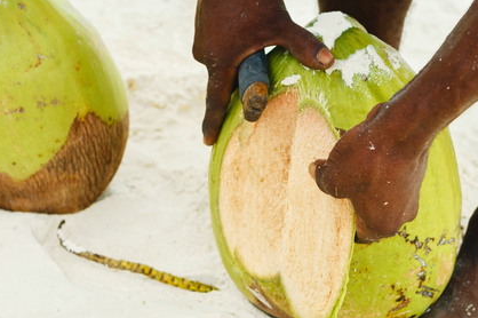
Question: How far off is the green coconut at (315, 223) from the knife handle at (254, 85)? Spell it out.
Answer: Twelve centimetres.

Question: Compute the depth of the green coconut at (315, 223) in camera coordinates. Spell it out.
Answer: Sixty-six centimetres.

